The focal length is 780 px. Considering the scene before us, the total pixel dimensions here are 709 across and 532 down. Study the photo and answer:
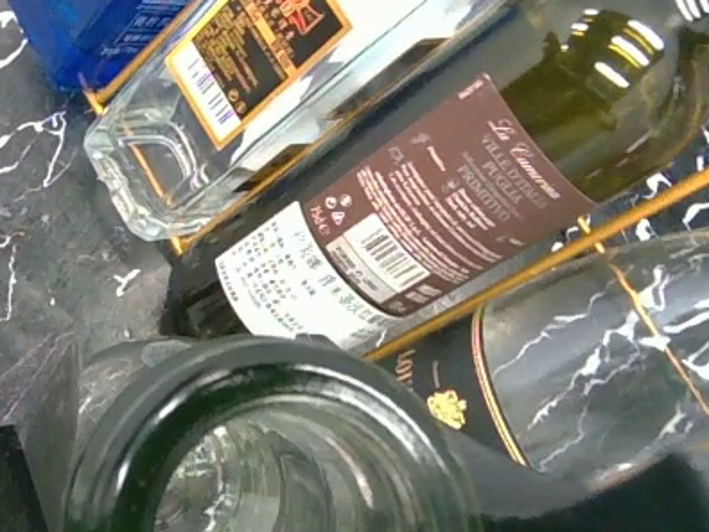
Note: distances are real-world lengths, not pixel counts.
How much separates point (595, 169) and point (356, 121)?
0.08 metres

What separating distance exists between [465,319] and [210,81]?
0.422 feet

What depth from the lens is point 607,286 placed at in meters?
0.26

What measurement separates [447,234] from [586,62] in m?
0.07

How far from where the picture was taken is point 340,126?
0.29m

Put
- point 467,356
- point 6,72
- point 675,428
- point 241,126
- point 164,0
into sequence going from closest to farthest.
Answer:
point 675,428
point 467,356
point 241,126
point 164,0
point 6,72

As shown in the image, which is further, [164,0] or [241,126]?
[164,0]

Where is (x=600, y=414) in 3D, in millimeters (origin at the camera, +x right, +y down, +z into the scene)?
(70, 43, 246)

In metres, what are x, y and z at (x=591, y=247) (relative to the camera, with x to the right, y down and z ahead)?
(0.077, -0.007, 0.282)

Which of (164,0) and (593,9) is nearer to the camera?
(593,9)

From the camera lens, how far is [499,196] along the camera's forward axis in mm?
253

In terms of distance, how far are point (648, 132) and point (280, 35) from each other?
123 millimetres

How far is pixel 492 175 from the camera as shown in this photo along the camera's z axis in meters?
0.25

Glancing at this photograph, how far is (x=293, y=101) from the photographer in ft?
0.93

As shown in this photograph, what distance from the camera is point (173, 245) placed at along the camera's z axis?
0.35m

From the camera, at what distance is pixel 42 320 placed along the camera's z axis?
1.135 ft

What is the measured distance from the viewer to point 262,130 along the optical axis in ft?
0.96

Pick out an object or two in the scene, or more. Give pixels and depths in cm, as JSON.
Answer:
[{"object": "dark labelled wine bottle", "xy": [442, 196], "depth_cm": 25.6}]
